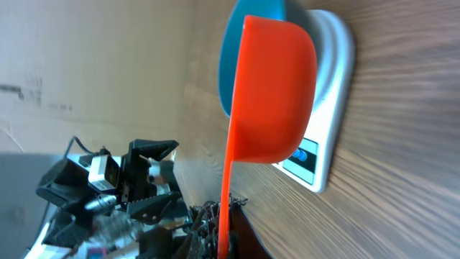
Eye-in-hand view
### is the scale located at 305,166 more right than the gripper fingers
yep

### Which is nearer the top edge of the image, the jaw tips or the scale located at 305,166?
The scale located at 305,166 is closer to the top edge than the jaw tips.

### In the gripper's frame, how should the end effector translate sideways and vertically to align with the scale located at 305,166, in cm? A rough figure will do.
Move 10 centimeters right and 9 centimeters down.

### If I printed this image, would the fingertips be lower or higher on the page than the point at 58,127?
The fingertips are lower in the image.

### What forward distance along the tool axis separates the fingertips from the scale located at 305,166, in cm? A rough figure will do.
Around 18 centimeters forward.

